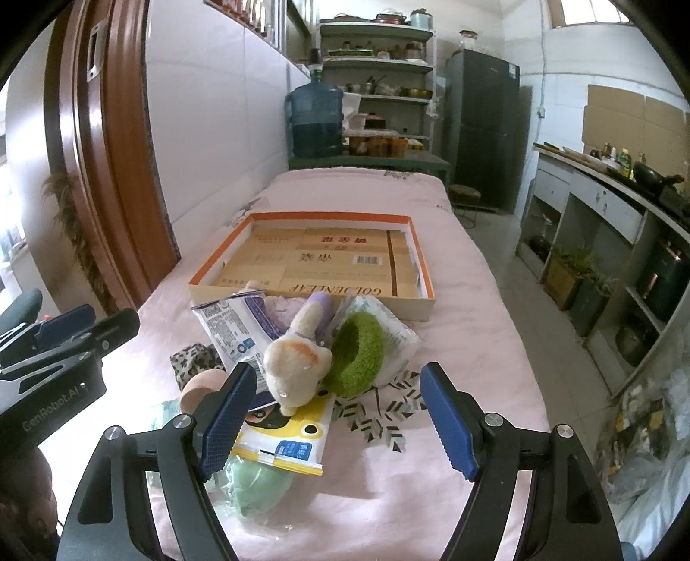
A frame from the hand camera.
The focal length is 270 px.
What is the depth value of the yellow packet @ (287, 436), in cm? About 15.6 cm.
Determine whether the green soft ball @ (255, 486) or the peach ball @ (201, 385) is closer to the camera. Pretty sure it's the green soft ball.
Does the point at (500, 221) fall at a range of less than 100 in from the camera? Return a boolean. true
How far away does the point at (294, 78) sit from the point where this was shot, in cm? The depth is 108.0 cm.
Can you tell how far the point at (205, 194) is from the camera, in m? It's roughly 0.486 m from the lens.
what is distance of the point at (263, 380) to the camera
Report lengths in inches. Somewhere near 7.5 in.
